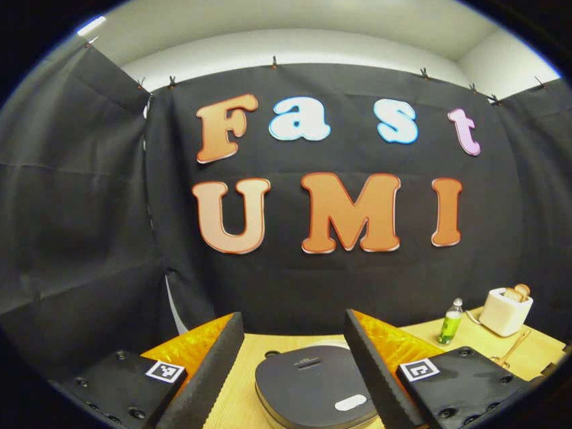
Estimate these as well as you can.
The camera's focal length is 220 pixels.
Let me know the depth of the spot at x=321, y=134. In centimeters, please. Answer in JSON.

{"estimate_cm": 75.8}

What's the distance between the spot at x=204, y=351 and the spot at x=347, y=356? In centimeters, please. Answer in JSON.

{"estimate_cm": 39.6}

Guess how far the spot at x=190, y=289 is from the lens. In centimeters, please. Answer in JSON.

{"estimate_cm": 87.1}

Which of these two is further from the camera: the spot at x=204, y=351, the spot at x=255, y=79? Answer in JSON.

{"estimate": "spot at x=255, y=79"}

